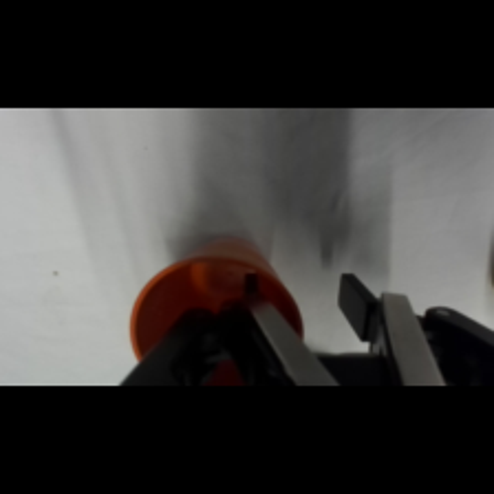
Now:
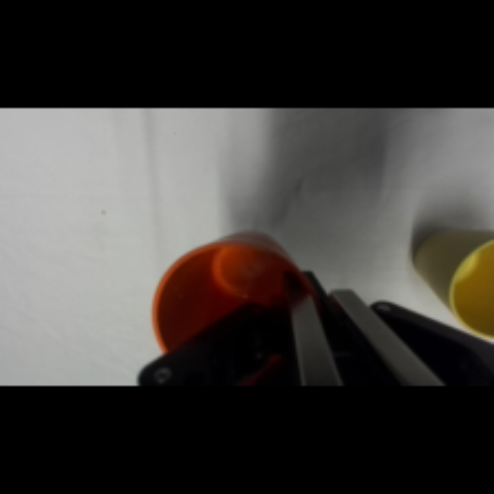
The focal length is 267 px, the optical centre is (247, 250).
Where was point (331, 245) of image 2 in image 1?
[386, 278]
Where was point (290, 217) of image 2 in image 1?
[326, 247]
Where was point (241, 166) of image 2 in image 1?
[251, 185]
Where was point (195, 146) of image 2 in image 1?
[179, 164]
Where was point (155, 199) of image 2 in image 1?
[130, 246]
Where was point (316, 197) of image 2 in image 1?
[361, 216]
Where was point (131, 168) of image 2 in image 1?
[86, 207]
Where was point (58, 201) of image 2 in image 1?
out of view
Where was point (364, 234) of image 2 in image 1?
[429, 258]
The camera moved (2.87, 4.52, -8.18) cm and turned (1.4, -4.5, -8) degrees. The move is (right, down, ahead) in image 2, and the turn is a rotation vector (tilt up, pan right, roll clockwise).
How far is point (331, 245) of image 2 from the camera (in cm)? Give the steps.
Match in image 1: (386, 278)
Lens distortion: small
With the camera's turn undone = (386, 278) rotated by (-1.4, 4.5, 8) degrees = (408, 308)
Parallax in x = 408 - 331 = 77 px
Pixels from centre = 408 - 247 = 161 px
Depth = (focal length · move right - pixels from centre · move ahead) / parallax = (267 · 2.87 - 161 · (-8.18)) / 77 = (766.29 - (-1316.98)) / 77 = 2083.27 / 77 = 27.1 cm
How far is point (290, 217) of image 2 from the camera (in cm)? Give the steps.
Match in image 1: (326, 247)
Lens distortion: small
With the camera's turn undone = (326, 247) rotated by (-1.4, 4.5, 8) degrees = (349, 266)
Parallax in x = 349 - 290 = 59 px
Pixels from centre = 349 - 247 = 102 px
Depth = (focal length · move right - pixels from centre · move ahead) / parallax = (267 · 2.87 - 102 · (-8.18)) / 59 = (766.29 - (-834.36)) / 59 = 1600.65 / 59 = 27.1 cm
